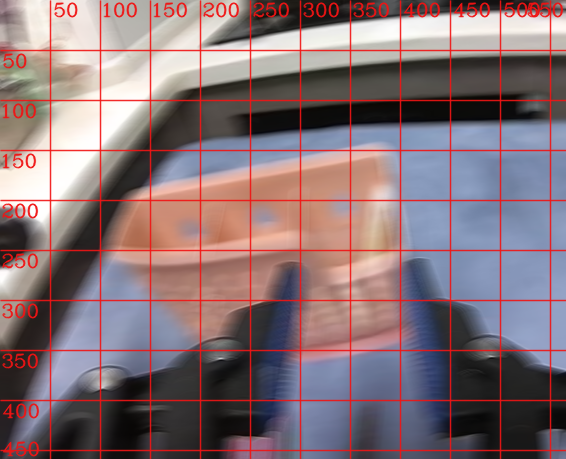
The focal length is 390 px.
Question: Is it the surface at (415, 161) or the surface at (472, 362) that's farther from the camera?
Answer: The surface at (415, 161)

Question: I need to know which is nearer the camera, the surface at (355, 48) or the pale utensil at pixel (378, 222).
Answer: The pale utensil at pixel (378, 222)

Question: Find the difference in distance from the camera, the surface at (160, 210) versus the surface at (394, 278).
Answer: 46 mm

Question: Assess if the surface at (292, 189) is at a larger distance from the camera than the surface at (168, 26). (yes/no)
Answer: No

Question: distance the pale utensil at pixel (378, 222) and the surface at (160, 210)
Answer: 162 mm

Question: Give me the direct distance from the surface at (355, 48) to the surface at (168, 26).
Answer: 528 mm

